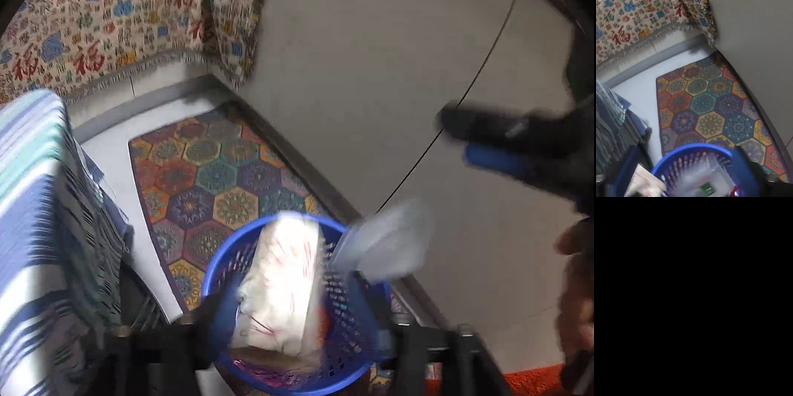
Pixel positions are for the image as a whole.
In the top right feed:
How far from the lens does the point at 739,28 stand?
393 mm

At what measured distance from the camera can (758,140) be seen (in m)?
0.52

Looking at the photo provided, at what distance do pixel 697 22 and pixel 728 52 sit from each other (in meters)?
0.23

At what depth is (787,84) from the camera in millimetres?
277

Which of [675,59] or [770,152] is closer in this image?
[770,152]

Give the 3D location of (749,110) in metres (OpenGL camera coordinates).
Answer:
(0.240, -0.050, -0.615)

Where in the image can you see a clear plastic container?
[702, 188]

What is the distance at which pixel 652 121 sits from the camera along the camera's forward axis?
728 mm

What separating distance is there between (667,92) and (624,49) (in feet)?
1.31

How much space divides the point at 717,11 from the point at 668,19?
40.2cm

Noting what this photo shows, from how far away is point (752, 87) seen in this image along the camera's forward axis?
52.2 cm

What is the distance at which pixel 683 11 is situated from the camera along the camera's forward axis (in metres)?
0.70

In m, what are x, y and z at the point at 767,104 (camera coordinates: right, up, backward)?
(0.236, -0.015, -0.436)

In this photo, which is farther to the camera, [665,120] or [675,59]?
[675,59]

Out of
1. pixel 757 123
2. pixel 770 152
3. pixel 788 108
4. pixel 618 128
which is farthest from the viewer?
pixel 757 123

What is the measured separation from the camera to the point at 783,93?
0.31 m

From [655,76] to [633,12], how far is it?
1.454ft

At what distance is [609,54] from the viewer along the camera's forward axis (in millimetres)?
808
